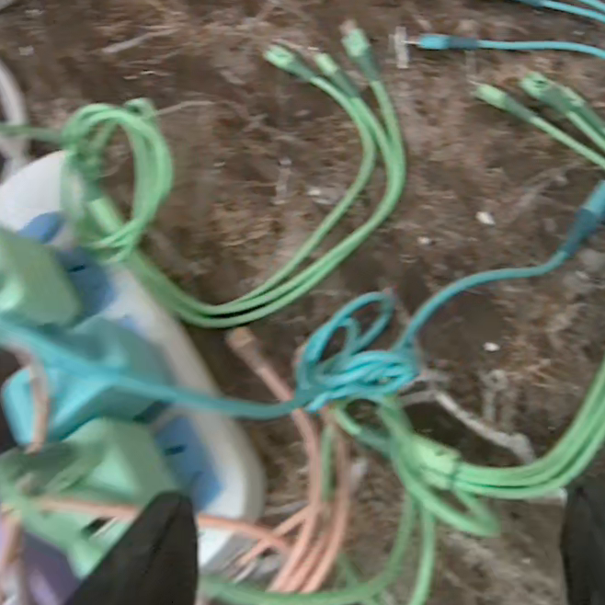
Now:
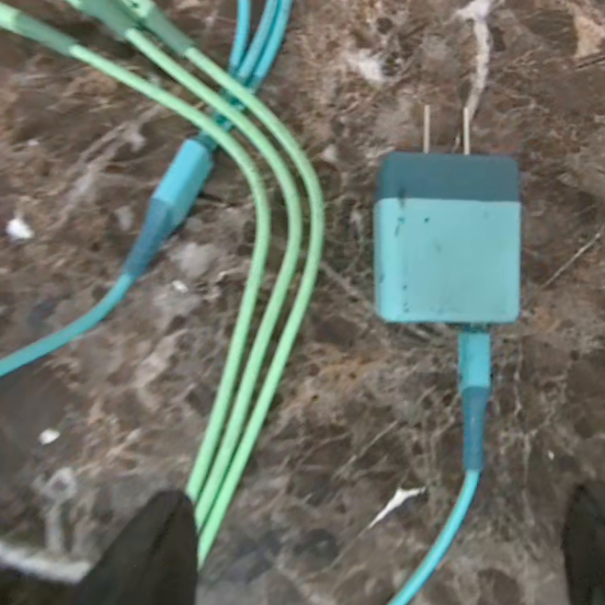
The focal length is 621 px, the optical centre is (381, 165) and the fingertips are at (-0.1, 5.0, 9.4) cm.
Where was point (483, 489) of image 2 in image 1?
out of view
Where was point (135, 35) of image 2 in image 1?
[573, 115]
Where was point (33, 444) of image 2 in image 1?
[481, 349]
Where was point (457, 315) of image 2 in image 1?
out of view
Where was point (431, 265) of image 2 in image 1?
out of view
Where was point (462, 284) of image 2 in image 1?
out of view
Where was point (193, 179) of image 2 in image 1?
out of view
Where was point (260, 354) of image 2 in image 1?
out of view
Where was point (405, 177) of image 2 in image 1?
out of view
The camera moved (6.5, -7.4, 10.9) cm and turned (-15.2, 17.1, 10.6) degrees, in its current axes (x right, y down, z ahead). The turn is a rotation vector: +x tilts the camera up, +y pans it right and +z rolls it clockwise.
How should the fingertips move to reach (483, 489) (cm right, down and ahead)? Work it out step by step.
Match in image 1: out of view, so can't triangulate
Estimated depth ≈ 18.8 cm
Right of the camera ≈ 3.1 cm
Down from the camera ≈ 9.2 cm
Offset = (right, down, depth) - fingertips = (3.1, 9.2, 18.8) - (-0.1, 5.0, 9.4) = (3.2, 4.2, 9.4) cm
Between the fingers? no
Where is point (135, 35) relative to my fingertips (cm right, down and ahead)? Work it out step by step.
Match in image 1: (573, 115)
Lens distortion: small
Without the rotation = (573, 115) rotated by (15.2, -17.1, -10.6) degrees = (360, -72)
Parallax in x = 360 - 135 = 225 px
Pixels from centre = 360 - 381 = -21 px
Depth = (focal length × move right - pixels from centre × move ahead) / parallax = (621 × 6.5 - (-21) × 10.9) / 225 = (4036.5 - (-228.9)) / 225 = 4265.4 / 225 = 19.0 cm
Right of the camera ≈ -7.5 cm
Down from the camera ≈ -3.7 cm
Offset = (right, down, depth) - fingertips = (-7.5, -3.7, 19.0) - (-0.1, 5.0, 9.4) = (-7.4, -8.7, 9.6) cm
Between the fingers? no
